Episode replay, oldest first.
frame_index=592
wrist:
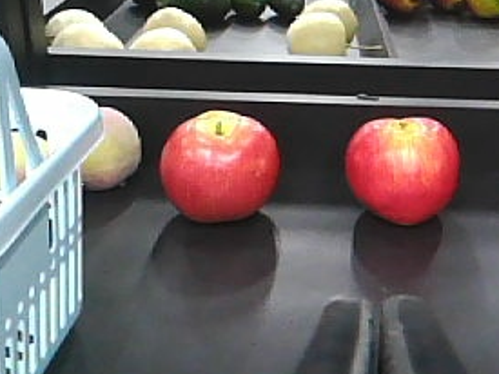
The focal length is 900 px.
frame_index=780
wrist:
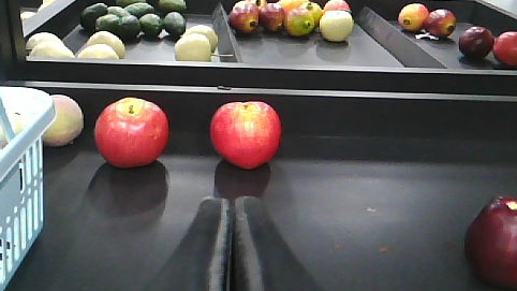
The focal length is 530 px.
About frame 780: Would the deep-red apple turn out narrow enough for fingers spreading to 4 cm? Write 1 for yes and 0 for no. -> 0
